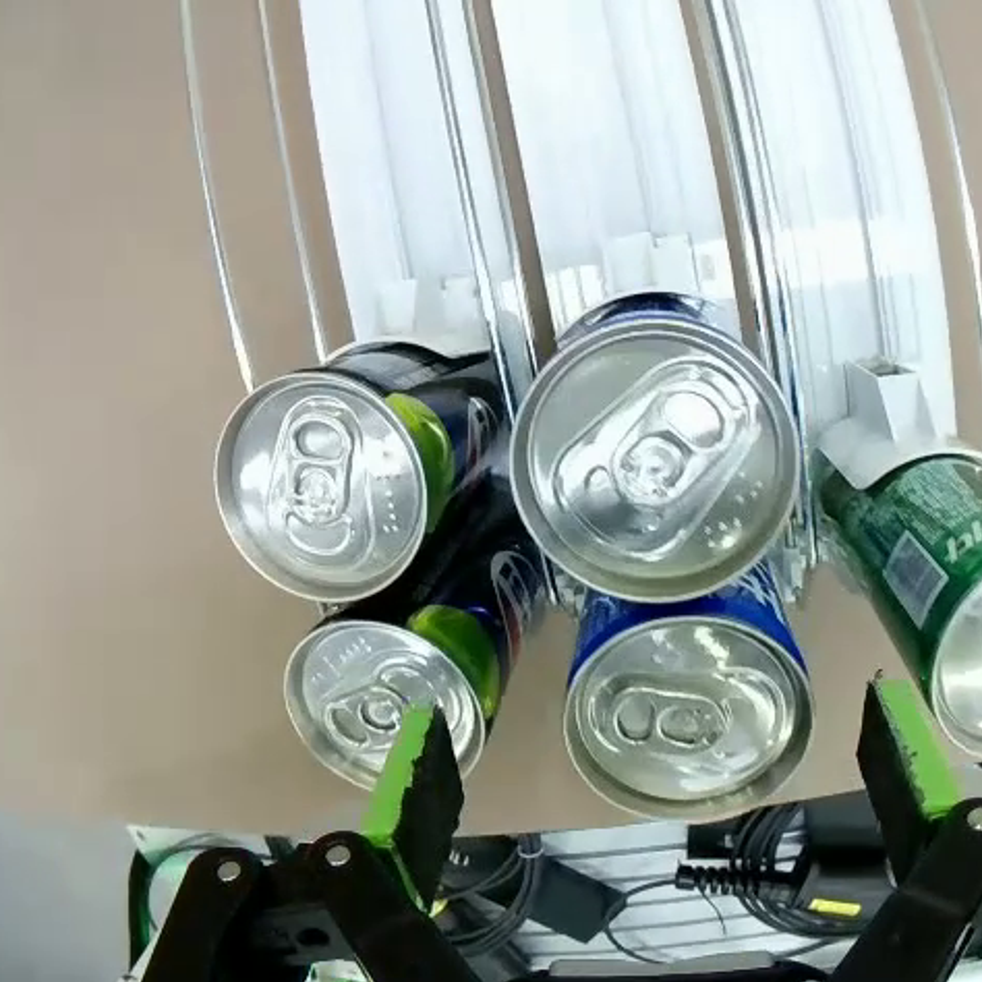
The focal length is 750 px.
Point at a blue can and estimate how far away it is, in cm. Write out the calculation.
Location: (690, 695)
Opposite edges: (566, 720), (807, 679)
Apparent span = √((807 − 566)² + (720 − 679)²) = 244 px
Real span ≈ 4.9 cm
Distance from the camera = focal length × real span / apparent span = 750 × 4.9 / 244 = 15.1 cm
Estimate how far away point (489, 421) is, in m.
0.219
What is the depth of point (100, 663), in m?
0.331
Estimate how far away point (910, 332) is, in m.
0.247
